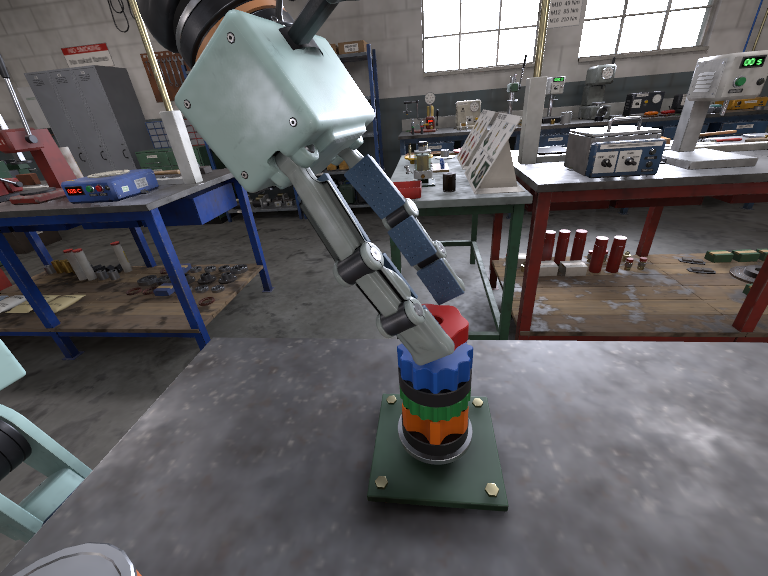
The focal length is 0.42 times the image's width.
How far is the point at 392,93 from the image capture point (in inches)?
151.33

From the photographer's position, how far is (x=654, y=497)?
0.857 ft

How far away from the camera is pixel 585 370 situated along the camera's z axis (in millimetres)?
383

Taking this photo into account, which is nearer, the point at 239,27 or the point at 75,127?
the point at 239,27

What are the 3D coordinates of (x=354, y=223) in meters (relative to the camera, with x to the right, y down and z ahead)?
(-0.016, -0.034, 0.181)

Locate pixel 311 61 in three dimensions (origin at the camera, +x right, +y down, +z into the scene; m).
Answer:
(-0.039, -0.123, 0.184)

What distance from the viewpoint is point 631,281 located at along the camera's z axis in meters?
1.890

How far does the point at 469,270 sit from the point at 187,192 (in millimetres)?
1949

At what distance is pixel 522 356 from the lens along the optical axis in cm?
41.1

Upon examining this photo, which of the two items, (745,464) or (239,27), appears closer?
(239,27)

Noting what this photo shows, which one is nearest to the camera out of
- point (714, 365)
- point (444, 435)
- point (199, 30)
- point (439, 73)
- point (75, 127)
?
point (199, 30)

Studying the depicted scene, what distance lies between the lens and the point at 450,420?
270 mm

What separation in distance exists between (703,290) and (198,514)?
234.6 cm

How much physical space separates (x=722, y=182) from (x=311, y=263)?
8.518 ft

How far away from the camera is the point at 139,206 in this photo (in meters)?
1.461

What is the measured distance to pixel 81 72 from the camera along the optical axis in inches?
144.98

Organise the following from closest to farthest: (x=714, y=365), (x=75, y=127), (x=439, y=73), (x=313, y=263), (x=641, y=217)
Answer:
(x=714, y=365), (x=313, y=263), (x=641, y=217), (x=439, y=73), (x=75, y=127)

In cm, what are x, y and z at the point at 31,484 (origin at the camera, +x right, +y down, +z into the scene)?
(-138.2, 77.0, 132.4)

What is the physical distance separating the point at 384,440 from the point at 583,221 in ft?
12.463

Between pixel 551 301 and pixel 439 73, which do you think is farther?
pixel 439 73

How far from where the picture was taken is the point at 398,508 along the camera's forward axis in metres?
0.268

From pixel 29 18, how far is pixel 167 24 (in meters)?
6.202

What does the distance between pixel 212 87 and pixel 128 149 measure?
512.9 cm
